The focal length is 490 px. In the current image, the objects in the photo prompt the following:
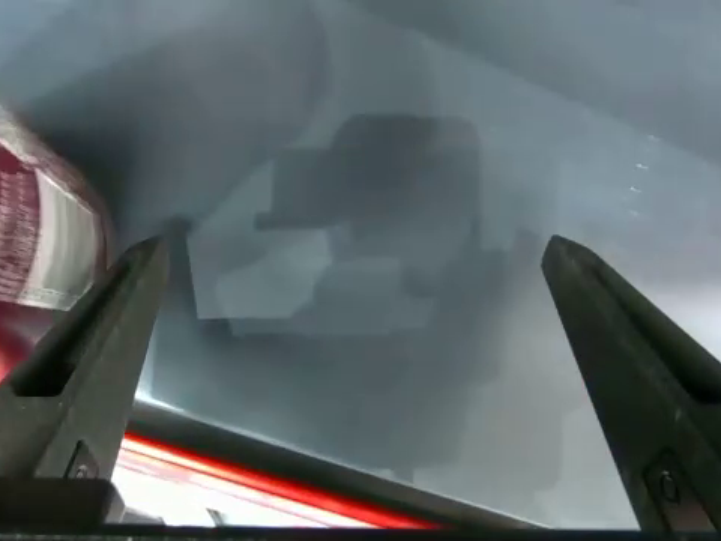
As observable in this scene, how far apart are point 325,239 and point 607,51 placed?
0.13m

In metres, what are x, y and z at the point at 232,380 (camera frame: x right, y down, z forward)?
(-0.036, 0.031, 0.136)

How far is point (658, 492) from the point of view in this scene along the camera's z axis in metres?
0.09

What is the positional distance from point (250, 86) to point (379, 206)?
0.183ft

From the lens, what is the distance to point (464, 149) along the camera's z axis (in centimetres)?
16.9

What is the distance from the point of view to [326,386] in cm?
14.3

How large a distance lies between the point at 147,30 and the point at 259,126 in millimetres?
46

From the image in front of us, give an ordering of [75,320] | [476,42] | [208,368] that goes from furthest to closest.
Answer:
[476,42], [208,368], [75,320]

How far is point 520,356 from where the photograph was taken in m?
0.16

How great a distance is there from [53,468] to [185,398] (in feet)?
0.22

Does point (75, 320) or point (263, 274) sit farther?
point (263, 274)

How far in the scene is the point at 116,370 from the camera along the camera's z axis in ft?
0.30

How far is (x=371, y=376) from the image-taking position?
0.483 ft

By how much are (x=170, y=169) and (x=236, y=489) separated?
0.310 feet

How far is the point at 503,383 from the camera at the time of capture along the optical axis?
0.519 feet

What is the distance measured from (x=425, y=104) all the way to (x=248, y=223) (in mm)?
73

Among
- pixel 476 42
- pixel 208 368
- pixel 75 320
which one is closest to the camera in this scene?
pixel 75 320

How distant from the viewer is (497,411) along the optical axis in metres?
0.16

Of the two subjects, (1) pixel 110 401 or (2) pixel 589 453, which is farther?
(2) pixel 589 453

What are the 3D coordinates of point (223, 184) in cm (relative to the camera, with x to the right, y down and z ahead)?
(-4.1, -2.6, 14.6)

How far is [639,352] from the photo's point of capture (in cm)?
9.3

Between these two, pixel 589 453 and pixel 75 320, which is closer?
pixel 75 320

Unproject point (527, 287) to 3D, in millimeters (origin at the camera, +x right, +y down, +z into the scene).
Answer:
(54, 6, 167)
